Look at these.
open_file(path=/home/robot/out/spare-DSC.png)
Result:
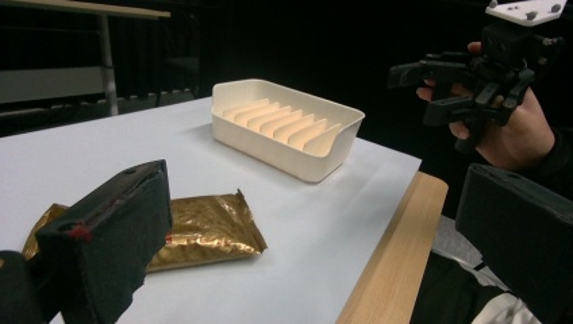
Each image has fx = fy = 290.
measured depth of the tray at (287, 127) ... 18.0 inches
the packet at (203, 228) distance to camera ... 11.0 inches
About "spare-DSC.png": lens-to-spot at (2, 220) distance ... 11.1 inches
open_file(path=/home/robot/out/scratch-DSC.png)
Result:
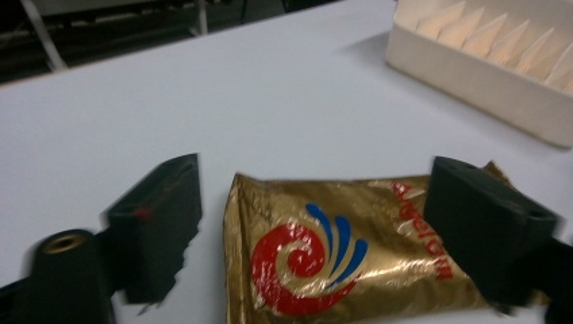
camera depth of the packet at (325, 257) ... 5.7 inches
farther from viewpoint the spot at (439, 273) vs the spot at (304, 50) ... the spot at (304, 50)
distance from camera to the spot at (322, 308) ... 5.2 inches
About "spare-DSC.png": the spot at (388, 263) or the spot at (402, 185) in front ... the spot at (388, 263)
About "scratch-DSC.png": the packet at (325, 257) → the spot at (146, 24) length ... 81.2 inches
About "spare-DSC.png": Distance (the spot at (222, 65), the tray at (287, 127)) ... 50.4 inches
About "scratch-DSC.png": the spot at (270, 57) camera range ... 13.6 inches
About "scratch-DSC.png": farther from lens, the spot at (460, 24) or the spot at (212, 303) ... the spot at (460, 24)
